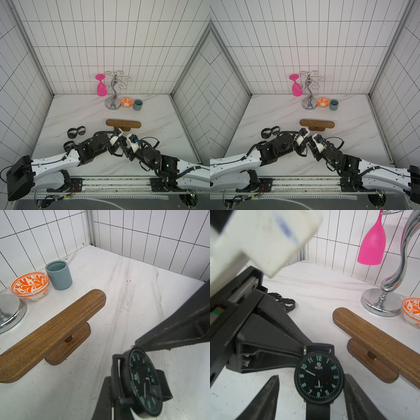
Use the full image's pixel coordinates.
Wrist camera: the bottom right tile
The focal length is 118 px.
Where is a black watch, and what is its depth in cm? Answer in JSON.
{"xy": [318, 375], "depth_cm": 8.8}
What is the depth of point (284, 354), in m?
0.100
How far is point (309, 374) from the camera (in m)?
0.088
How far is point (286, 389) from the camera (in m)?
0.263
